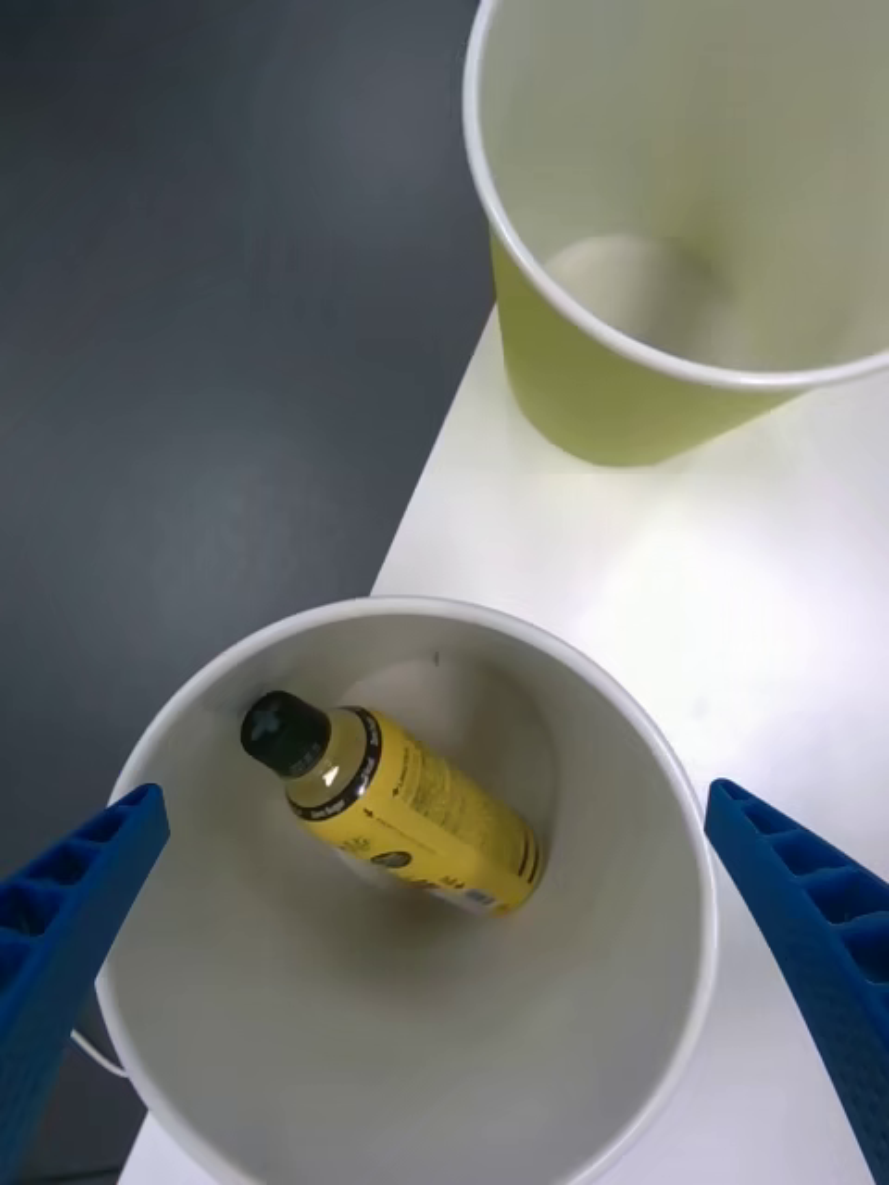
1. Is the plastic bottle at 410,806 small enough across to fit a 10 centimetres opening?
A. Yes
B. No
A
